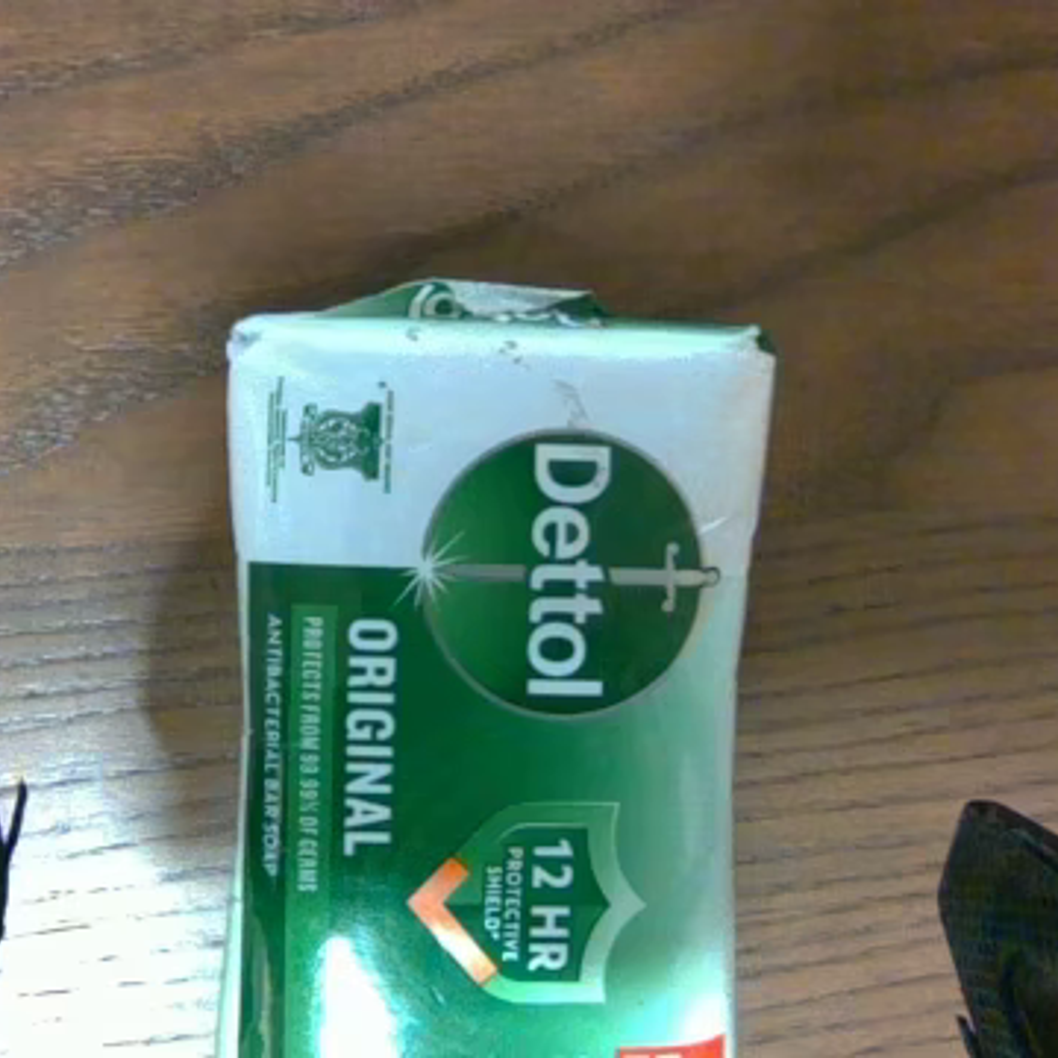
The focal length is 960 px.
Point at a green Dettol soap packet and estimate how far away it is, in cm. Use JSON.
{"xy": [501, 442], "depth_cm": 9.1}
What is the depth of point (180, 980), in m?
0.123
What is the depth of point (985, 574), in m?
0.123
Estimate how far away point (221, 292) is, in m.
0.118
